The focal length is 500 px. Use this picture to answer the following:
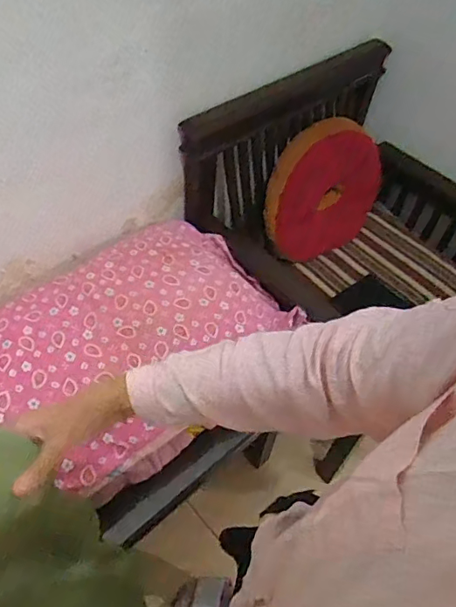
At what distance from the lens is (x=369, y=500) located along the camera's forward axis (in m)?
0.315

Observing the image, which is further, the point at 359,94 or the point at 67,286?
the point at 359,94

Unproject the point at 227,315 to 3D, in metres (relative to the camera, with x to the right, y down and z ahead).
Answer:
(-0.001, 0.023, 0.964)

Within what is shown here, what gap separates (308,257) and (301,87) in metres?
0.438

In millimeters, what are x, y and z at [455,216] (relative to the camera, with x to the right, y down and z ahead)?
(613, -234, 1354)

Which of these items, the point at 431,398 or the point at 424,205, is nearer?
the point at 431,398

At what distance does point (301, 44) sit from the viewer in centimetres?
107.4

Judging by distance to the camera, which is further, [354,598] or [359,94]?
[359,94]

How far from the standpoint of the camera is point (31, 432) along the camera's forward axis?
1.449 feet

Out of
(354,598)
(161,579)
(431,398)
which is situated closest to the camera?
(354,598)

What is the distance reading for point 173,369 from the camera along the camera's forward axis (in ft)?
1.528

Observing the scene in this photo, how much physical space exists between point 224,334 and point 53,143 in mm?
472

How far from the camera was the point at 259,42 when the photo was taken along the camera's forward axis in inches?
39.41

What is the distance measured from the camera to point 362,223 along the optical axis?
1.441 meters

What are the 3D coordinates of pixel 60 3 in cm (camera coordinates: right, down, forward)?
(-25.3, -45.4, 76.1)

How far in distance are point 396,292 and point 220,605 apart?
0.892 metres

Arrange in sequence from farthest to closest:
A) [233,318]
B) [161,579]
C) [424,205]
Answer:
[424,205]
[161,579]
[233,318]

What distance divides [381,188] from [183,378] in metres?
1.107

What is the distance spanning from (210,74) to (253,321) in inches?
22.64

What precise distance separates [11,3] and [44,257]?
0.459m

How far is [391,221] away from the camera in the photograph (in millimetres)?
1443

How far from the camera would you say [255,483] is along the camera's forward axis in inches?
52.44

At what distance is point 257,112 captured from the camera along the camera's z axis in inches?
43.71
